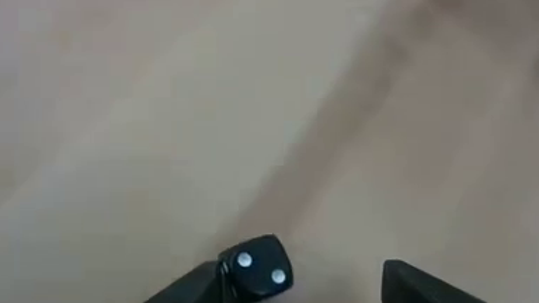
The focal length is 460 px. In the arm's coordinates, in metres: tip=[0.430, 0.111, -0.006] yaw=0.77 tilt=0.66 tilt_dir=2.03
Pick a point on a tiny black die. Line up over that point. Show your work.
Tiny black die: at (257, 271)
Going straight down, the gripper lands at: (297, 280)
Error right in the image ≈ -0.012 m
Error up in the image ≈ 0.001 m
Image right, in the arm's axes = (cos(yaw), sin(yaw)) = (cos(0.77), sin(0.77)) = (0.718, 0.696)
Image up, in the arm's axes = (-sin(yaw), cos(yaw)) = (-0.696, 0.718)
Move = error right × image right + error up × image up = -0.012 × (0.718, 0.696) + 0.001 × (-0.696, 0.718) = (-0.009, -0.008) m
Target = tip + move = (0.430, 0.111) + (-0.009, -0.008) = (0.421, 0.103) m
Length of the move = √((-0.009)² + (-0.008)²) = 0.012 m
Lined up before moving (within 0.02 m)? 0.012 < 0.02, so yes
